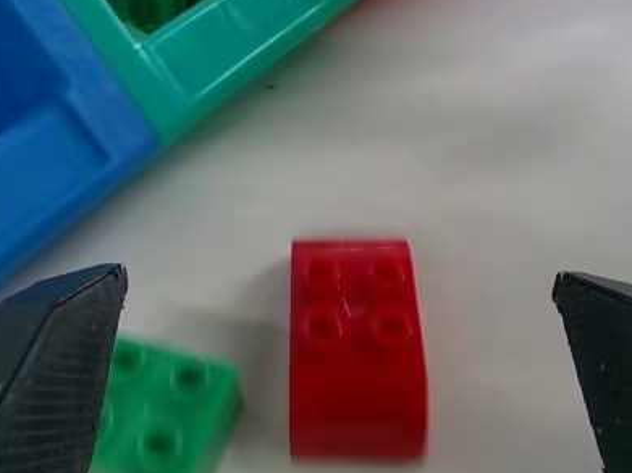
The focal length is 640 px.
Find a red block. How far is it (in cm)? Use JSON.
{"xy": [358, 385], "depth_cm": 13.8}
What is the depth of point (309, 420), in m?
0.139
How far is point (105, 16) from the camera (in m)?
0.168
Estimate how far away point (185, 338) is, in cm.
17.0
